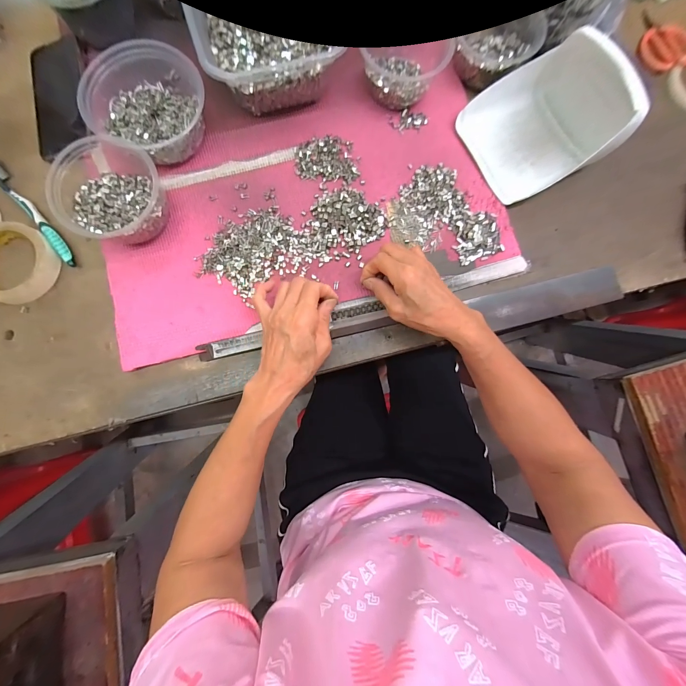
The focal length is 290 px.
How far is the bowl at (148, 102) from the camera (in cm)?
35.7
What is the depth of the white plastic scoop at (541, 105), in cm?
37.6
